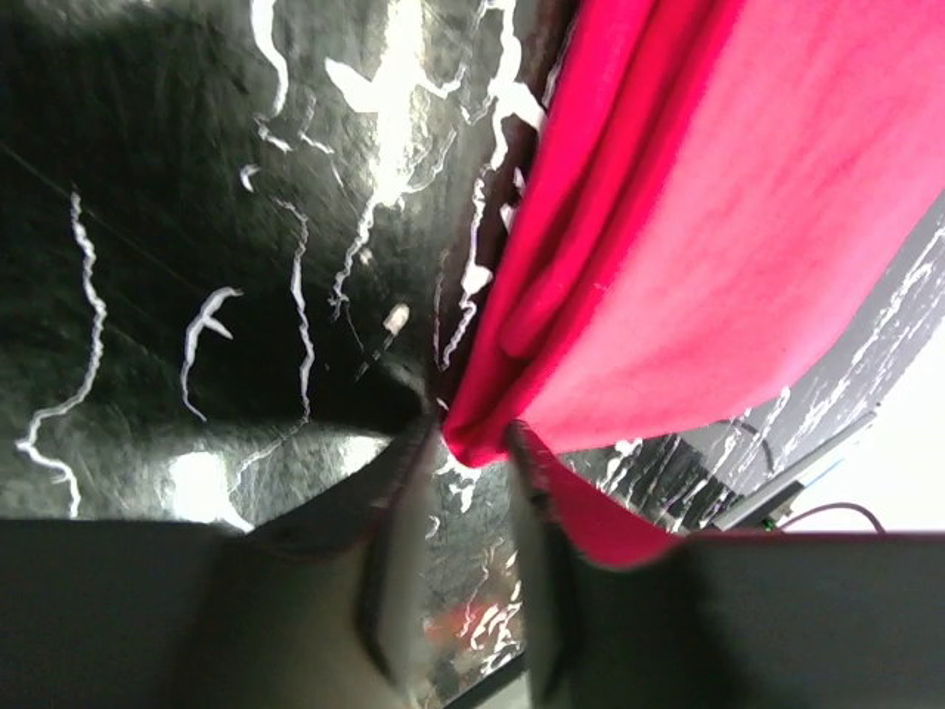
<question>Determine the axial distance between the fingertips and the cloth at pixel (740, 161). Use cm.</question>
<answer>Approx. 4.3 cm.</answer>
<question>What side-to-side motion aligns the claw with the cloth at pixel (740, 161) in cm?</question>
<answer>6.5 cm to the right.</answer>
